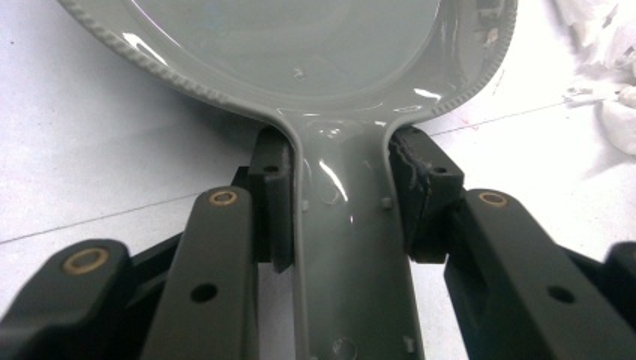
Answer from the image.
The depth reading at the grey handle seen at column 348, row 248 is eighty-four millimetres.
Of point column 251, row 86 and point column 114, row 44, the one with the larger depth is point column 251, row 86.
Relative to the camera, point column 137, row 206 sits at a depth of one hundred six millimetres.
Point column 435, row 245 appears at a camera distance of eighty-five millimetres.
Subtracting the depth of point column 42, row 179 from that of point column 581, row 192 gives sixty-one millimetres.
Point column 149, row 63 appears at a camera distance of eighty-four millimetres.
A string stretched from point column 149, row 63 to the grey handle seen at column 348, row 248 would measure seventy-one millimetres.
